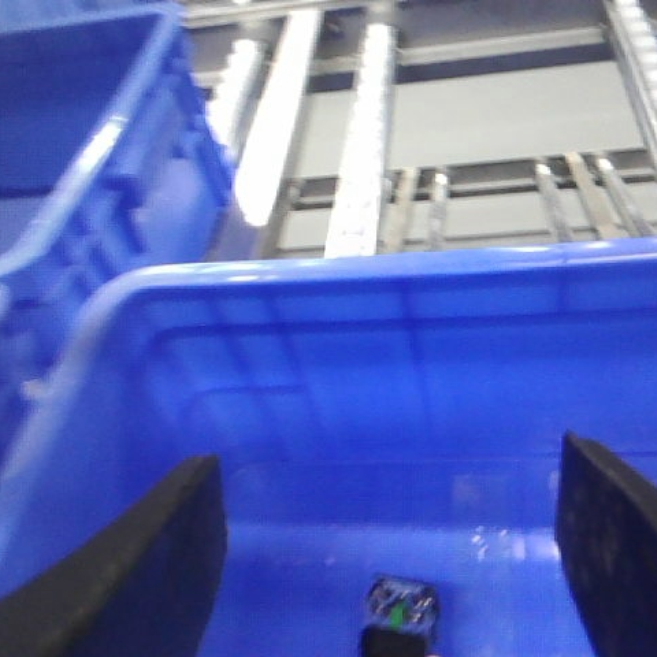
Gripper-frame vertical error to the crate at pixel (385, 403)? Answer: 105 millimeters down
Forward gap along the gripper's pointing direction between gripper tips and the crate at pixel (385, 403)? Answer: 230 millimeters
